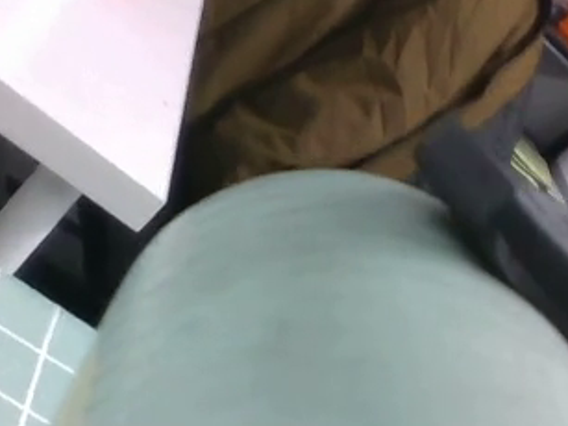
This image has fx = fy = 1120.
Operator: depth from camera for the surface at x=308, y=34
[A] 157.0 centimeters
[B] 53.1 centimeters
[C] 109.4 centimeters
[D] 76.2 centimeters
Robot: [A] 157.0 centimeters
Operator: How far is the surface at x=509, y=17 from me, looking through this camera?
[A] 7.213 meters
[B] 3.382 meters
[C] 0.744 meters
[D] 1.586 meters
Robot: [D] 1.586 meters
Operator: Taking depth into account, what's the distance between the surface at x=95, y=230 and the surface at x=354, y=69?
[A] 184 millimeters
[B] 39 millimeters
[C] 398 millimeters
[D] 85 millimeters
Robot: [C] 398 millimeters
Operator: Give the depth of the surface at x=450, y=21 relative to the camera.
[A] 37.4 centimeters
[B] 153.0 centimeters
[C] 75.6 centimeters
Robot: [B] 153.0 centimeters
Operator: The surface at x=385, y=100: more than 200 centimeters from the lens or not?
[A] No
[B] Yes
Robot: [A] No
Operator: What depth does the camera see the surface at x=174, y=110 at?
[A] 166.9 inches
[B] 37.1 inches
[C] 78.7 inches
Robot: [B] 37.1 inches
